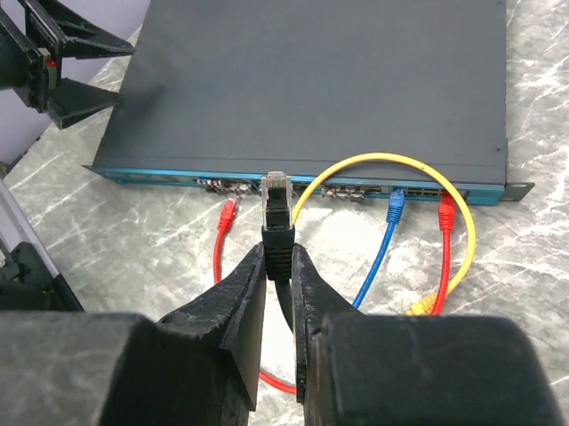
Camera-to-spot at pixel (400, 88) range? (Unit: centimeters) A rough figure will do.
33cm.
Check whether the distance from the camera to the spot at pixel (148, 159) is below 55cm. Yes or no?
Yes.
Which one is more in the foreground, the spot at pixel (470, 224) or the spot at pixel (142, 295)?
The spot at pixel (470, 224).
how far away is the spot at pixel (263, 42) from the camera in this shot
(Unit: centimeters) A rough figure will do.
40cm.
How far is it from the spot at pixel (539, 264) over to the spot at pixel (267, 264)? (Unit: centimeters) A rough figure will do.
26cm.
